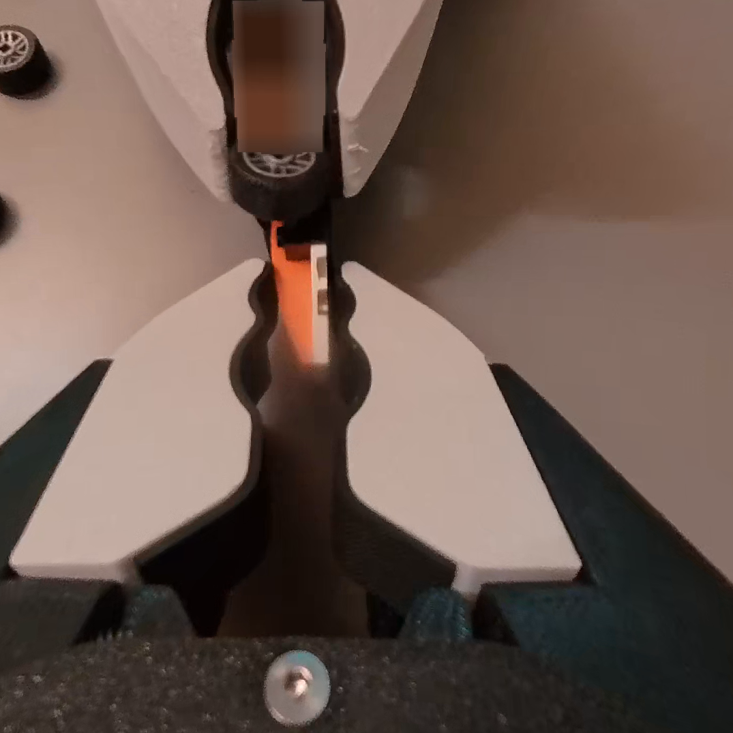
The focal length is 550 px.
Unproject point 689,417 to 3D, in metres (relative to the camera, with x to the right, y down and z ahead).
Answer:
(0.087, 0.012, 0.164)

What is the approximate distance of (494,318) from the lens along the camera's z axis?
6.44 inches

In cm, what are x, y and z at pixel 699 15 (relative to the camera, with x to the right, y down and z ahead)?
(11.8, -12.8, 19.9)

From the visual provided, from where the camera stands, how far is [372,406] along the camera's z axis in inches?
3.43

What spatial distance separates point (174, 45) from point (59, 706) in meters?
0.104

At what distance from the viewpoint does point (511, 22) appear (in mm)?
189

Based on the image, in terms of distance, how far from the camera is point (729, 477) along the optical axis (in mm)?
162

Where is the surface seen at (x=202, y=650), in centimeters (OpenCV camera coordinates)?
(-1.6, 2.6, 5.3)

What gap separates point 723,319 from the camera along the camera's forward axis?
0.565 feet

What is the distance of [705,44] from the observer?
7.72 inches

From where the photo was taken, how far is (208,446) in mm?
77

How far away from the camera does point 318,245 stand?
11.4 centimetres

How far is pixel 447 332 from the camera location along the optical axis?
0.104 m
